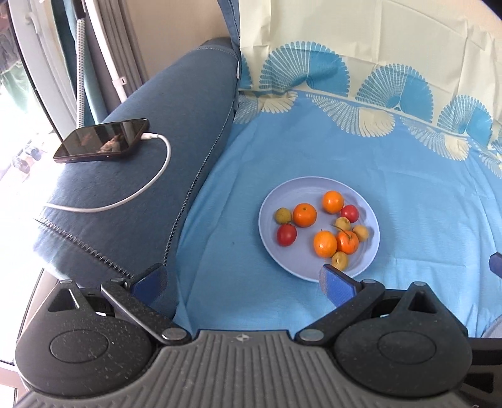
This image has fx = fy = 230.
Measuring sideways from the black smartphone, which edge of the frame, left or right, could a ruler reach only in the longest distance? -> right
Suppose a light puff of air blows the black smartphone slightly toward the camera's right. Do the black smartphone and the small red tomato at (286, 233) end up closer together or further apart? -> closer together
If detections are sorted by top-left-origin y in descending order, which comes first, the small red tomato at (286, 233) or the black smartphone? -> the small red tomato
